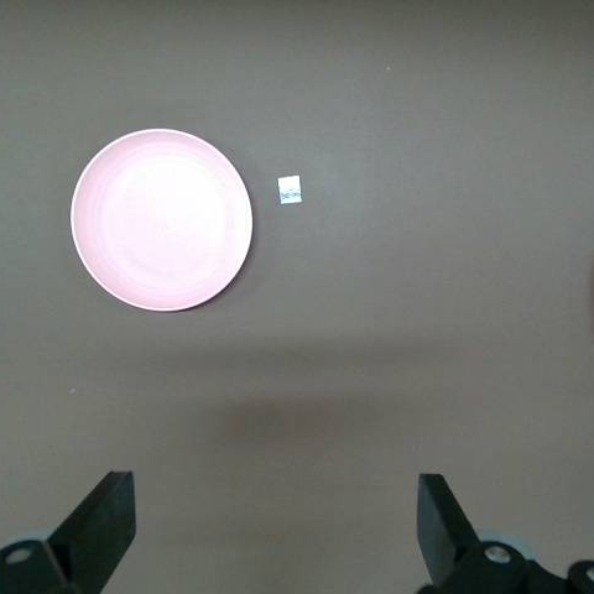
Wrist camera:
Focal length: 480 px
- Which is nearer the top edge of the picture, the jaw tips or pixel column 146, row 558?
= the jaw tips
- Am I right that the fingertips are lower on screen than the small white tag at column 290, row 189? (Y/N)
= Y
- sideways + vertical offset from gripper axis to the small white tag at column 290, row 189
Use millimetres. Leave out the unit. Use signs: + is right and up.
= (-11, 156)
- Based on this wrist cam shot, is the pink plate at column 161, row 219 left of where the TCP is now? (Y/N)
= Y
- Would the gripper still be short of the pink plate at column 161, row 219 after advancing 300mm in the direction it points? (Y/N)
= Y
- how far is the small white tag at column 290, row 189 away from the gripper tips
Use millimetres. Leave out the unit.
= 429
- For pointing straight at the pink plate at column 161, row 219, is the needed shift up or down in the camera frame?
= up
